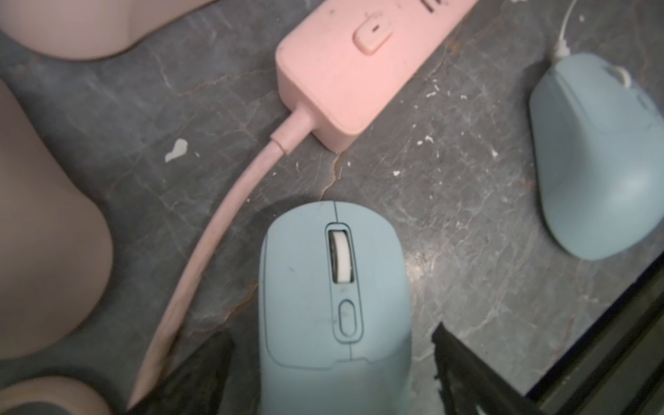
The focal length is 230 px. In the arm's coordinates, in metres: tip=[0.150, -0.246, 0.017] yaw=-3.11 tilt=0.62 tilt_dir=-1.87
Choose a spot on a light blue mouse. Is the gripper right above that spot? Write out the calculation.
Light blue mouse: at (334, 305)
Spot straight below the gripper: (330, 340)
Offset right in the image ≈ -0.002 m
Offset up in the image ≈ 0.018 m
Image right, in the arm's axes = (cos(yaw), sin(yaw)) = (cos(-3.11), sin(-3.11)) = (-1.000, -0.032)
Image up, in the arm's axes = (-sin(yaw), cos(yaw)) = (0.032, -1.000)
Move = offset right × image right + offset up × image up = -0.002 × (-1.000, -0.032) + 0.018 × (0.032, -1.000) = (0.003, -0.018) m
New position = tip + move = (0.150, -0.246) + (0.003, -0.018) = (0.153, -0.264) m
Length of the move = √(0.003² + (-0.018)²) = 0.018 m
Lined up (within 0.02 m)? 0.018 < 0.02, so yes
